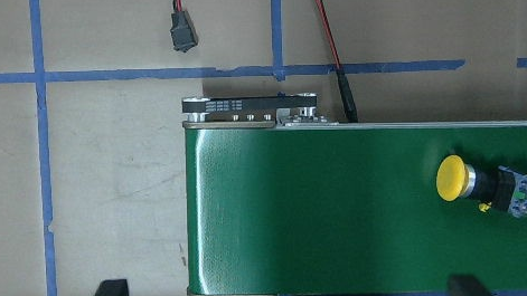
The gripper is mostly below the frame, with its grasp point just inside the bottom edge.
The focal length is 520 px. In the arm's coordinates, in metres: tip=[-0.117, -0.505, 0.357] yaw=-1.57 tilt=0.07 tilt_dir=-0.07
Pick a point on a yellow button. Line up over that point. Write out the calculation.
Yellow button: pixel (453, 175)
Going straight down, the gripper lands at: (259, 154)
Offset right in the image ~ 0.162 m
Offset up in the image ~ -0.019 m
Image right, in the arm's axes = (cos(yaw), sin(yaw)) = (cos(-1.57), sin(-1.57)) = (0.001, -1.000)
Image up, in the arm's axes = (-sin(yaw), cos(yaw)) = (1.000, 0.001)
Move = offset right * image right + offset up * image up = 0.162 * (0.001, -1.000) + (-0.019) * (1.000, 0.001) = (-0.019, -0.162) m
Goal = tip + move = (-0.117, -0.505) + (-0.019, -0.162) = (-0.136, -0.667) m
Distance to move = sqrt((-0.019)**2 + (-0.162)**2) = 0.163 m
Lined up before moving (within 0.02 m)? 0.163 >= 0.02, so no
